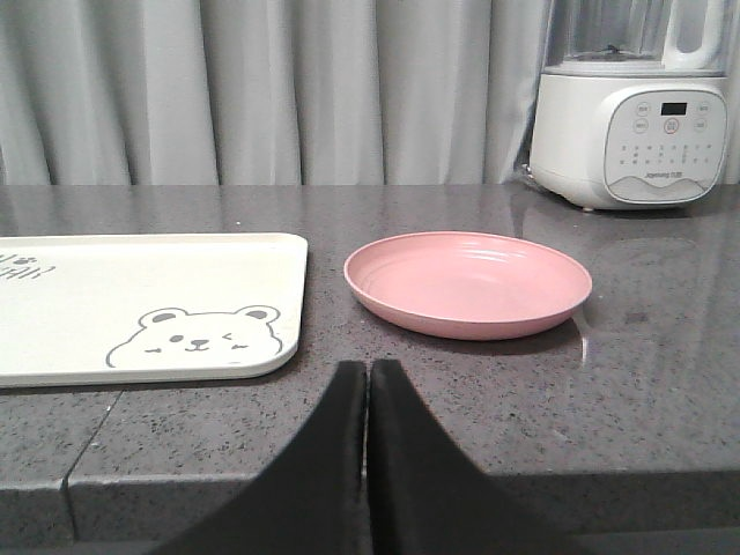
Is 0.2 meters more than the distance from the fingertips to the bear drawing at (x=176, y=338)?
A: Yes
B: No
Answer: B
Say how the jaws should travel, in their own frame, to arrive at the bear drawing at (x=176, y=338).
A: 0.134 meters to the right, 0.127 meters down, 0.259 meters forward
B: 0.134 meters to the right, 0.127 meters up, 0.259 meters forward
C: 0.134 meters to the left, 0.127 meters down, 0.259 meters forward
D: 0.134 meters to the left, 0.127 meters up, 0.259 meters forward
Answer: C
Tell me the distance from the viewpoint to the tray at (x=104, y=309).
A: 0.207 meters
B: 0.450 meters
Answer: B
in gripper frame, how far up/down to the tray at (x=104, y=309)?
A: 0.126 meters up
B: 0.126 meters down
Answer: B
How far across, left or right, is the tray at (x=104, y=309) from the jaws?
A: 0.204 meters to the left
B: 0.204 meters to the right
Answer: A
